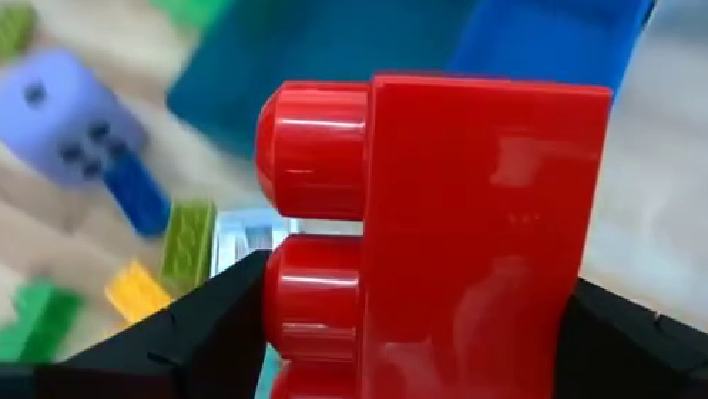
Is pixel <191, 104> at less than 9 inches from the camera?
no

I'd like to know which is nearer the camera: pixel <7, 40> or pixel <678, 185>.
pixel <678, 185>

Depth-wise, which is further back, pixel <450, 150> or pixel <705, 6>?
pixel <705, 6>

How far is pixel <183, 314> from where the picture was taken? Give it in inches.
2.9 inches

Is pixel <554, 314> at less than 5 inches from the camera?
yes

Measure the straight-line distance from pixel <554, 314> to pixel <678, 185>. Give it in inches.
12.8 inches

